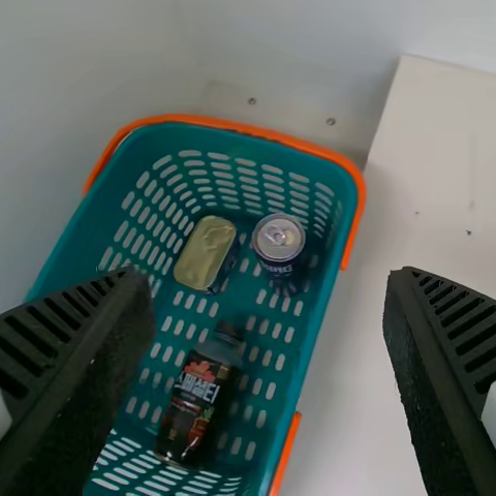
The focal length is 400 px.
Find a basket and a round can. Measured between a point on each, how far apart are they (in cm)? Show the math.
Basket: pixel (169, 171), depth ≈ 49.3 cm
Round can: pixel (278, 237), depth ≈ 42.2 cm
Difference in the image plane ≈ 15.9 cm
Depth difference = 49.3 − 42.2 = 7.1 cm
Distance = √(difference in the image plane² + depth difference²) = √(15.9² + 7.1²) = 17.4 cm
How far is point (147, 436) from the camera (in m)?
0.492
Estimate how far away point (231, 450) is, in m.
0.488
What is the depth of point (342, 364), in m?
0.389
